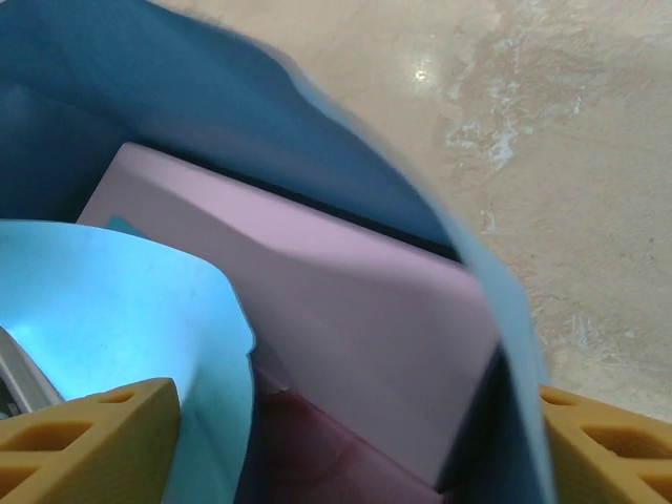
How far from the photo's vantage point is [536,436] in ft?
0.245

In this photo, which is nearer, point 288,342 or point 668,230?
point 288,342

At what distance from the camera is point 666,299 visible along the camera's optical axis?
18.2cm

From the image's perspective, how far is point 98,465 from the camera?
0.064 metres

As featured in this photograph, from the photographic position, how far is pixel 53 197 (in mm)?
171

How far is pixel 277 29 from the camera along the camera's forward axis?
0.361 metres

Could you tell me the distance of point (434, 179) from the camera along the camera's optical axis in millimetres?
251

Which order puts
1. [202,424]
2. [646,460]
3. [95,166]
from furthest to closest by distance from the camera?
1. [95,166]
2. [202,424]
3. [646,460]

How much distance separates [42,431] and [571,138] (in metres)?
0.249

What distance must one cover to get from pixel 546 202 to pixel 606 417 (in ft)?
0.547

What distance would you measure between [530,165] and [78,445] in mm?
232

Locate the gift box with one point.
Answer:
(315,305)

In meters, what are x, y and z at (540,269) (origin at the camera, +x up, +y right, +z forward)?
(-0.010, 0.105, 0.209)

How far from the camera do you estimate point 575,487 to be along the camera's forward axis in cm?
6.4

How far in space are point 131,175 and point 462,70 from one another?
8.50 inches

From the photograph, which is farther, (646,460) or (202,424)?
(202,424)

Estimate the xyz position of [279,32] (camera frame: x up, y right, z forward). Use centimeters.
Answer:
(19.0, -4.7, 35.9)

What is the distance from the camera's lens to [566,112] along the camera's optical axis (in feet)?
0.737
